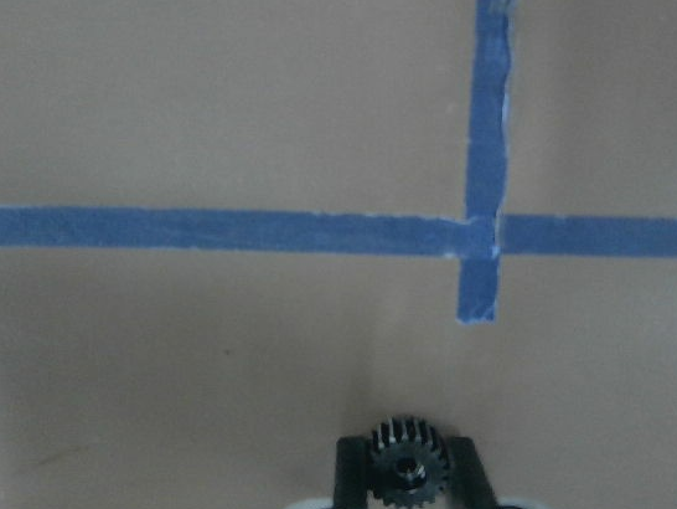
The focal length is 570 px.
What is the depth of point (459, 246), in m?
0.142
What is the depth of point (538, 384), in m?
0.151
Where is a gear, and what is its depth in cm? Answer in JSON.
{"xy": [409, 461], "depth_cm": 14.4}
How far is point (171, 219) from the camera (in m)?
0.140
